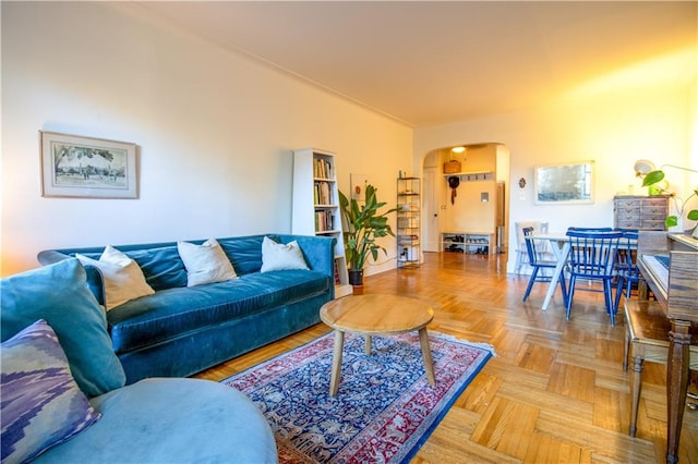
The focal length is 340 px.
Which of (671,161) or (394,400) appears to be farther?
(671,161)

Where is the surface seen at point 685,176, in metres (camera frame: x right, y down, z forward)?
(4.16, -0.68, 4.18)

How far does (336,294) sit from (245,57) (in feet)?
8.94

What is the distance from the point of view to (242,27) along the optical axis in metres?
2.92

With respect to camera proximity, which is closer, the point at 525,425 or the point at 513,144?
the point at 525,425

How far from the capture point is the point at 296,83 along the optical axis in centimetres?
409

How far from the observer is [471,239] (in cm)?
830

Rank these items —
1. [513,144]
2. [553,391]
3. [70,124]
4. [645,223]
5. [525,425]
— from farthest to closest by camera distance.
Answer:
[513,144] → [645,223] → [70,124] → [553,391] → [525,425]

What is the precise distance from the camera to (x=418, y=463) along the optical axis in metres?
1.44

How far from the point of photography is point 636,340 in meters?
1.53

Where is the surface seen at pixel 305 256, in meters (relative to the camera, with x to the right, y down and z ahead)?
(-0.44, 0.25, 3.43)

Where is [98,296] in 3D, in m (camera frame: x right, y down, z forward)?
(-1.27, 0.33, 1.72)

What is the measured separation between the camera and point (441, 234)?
848 cm

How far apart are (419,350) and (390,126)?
14.4 ft

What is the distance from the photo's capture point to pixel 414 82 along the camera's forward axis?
4141mm

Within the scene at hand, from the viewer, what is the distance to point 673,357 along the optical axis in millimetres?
1375

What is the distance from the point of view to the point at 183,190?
3.06m

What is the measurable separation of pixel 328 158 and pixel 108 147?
2282 mm

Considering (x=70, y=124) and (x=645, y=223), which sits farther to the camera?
(x=645, y=223)

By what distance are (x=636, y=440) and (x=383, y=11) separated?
308cm

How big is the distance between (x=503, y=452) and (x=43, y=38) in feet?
12.0

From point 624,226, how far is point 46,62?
6015 mm

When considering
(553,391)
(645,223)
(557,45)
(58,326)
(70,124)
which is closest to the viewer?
(58,326)
